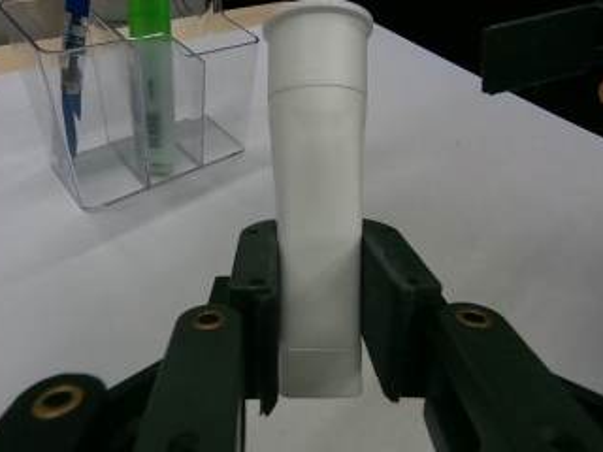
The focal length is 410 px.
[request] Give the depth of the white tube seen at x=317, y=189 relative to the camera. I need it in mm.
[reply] 84
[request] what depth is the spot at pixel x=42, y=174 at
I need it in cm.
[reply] 26.0
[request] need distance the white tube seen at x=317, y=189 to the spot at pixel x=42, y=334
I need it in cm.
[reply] 17.6
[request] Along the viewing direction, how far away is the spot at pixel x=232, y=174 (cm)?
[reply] 29.5
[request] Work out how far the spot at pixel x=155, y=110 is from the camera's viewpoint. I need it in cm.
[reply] 23.0
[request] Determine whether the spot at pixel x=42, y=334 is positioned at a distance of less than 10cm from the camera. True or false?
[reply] False.
